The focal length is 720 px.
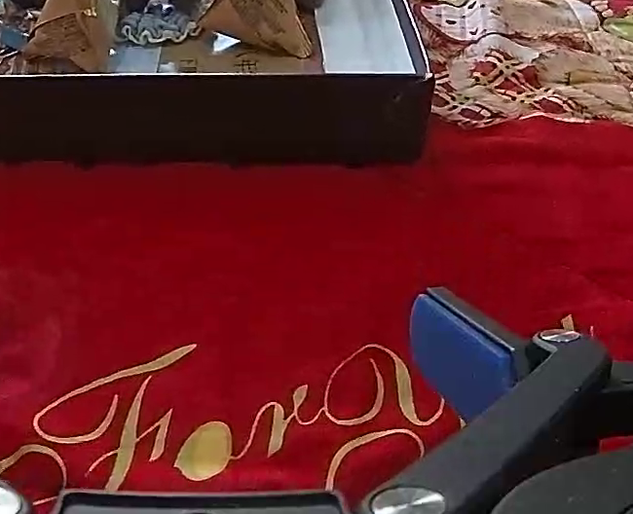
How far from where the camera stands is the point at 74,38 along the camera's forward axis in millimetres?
320

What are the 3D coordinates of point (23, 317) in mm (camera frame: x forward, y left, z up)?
(229, 96, -23)

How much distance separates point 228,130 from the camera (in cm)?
28.6

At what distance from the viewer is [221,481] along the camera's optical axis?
194mm

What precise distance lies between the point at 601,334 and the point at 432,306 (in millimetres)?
131

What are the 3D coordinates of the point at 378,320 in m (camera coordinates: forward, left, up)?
(0.240, -0.021, -0.021)

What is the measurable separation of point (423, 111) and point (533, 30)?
16.0cm

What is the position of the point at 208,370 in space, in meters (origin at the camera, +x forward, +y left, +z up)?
(0.222, 0.032, -0.036)

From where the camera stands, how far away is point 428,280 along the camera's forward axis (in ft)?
0.831

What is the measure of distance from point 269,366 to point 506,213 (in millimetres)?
116

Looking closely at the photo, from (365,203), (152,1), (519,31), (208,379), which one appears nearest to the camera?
(208,379)

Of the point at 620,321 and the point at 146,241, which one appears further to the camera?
the point at 146,241

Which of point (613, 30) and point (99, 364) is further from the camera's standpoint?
point (613, 30)

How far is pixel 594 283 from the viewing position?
254 millimetres

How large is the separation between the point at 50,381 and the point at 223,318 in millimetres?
60

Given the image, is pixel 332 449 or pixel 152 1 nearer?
pixel 332 449

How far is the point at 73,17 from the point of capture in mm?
314

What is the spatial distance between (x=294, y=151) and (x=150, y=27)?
0.123 m

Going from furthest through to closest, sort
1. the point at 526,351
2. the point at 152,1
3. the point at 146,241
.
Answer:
1. the point at 152,1
2. the point at 146,241
3. the point at 526,351

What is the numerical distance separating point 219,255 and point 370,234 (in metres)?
0.056

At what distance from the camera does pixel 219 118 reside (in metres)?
0.282

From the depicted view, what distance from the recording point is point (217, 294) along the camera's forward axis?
0.805 feet

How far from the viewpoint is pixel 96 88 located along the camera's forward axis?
10.61 inches
